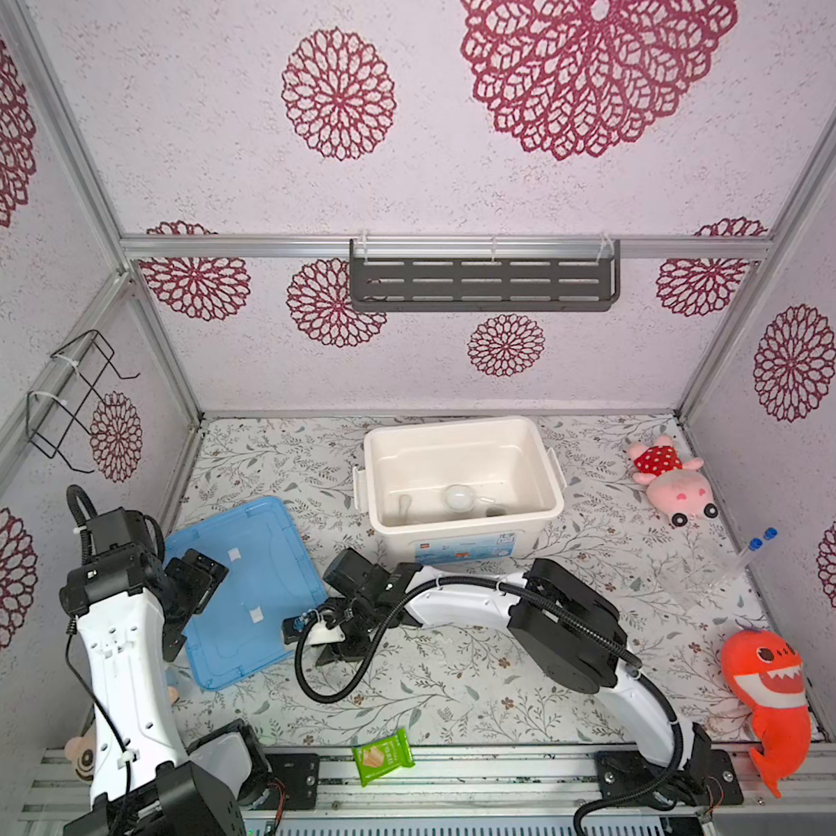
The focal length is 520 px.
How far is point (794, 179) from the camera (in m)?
0.872
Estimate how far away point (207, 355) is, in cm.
115.3
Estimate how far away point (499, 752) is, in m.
0.788
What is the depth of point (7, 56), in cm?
71.0
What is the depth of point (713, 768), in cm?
76.0
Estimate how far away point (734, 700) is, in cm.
82.8
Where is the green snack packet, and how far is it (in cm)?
(390, 753), 76.8 cm
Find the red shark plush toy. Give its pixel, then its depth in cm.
(762, 668), 77.4 cm
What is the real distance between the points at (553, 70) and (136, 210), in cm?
72.4
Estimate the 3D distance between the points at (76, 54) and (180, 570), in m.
0.751
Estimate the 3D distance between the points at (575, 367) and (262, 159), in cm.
76.3
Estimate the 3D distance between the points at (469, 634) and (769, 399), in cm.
73.6
